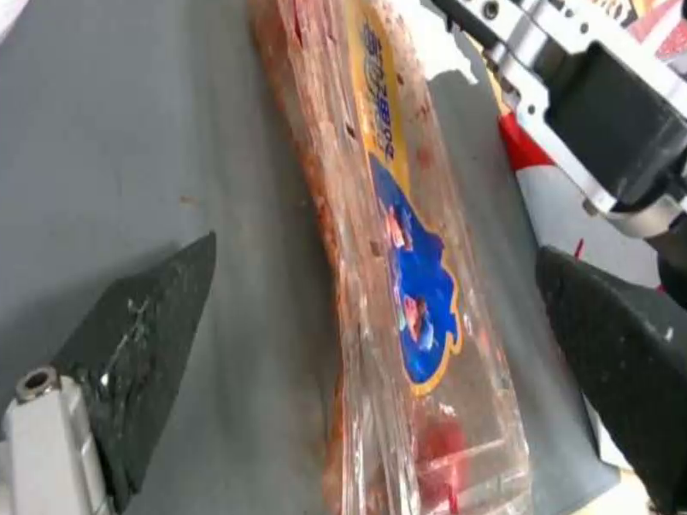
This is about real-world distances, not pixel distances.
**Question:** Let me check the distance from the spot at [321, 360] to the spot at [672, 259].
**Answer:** 15.2 centimetres

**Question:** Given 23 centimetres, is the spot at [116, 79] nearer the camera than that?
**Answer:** yep

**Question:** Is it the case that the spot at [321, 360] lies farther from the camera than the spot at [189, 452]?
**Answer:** yep

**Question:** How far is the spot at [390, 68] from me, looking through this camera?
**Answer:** 18.6 centimetres

